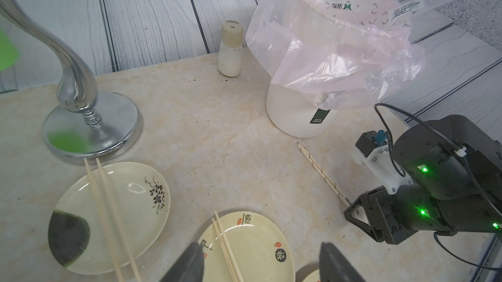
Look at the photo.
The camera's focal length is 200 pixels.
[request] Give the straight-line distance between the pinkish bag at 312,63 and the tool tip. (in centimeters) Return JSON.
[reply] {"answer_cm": 24.0}
